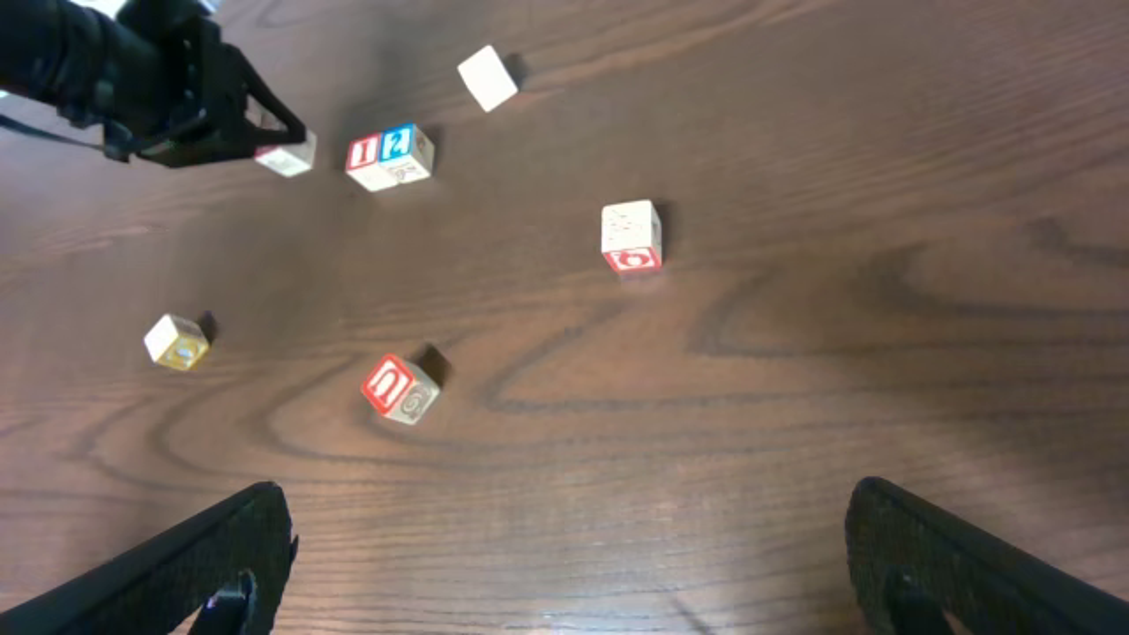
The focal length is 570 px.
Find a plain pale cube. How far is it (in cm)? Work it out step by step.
Pixel: (487, 80)
Opposite edges: (473, 57), (502, 101)
Apparent span = sqrt((502 - 473)**2 + (101 - 57)**2) = 53 px
Actual span ~ 3.7 cm
Distance from the camera = focal length * actual span / apparent span = 570 * 3.7 / 53 = 39.8 cm
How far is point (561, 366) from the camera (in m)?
0.349
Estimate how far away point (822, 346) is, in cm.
29.7
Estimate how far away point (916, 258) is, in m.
0.295
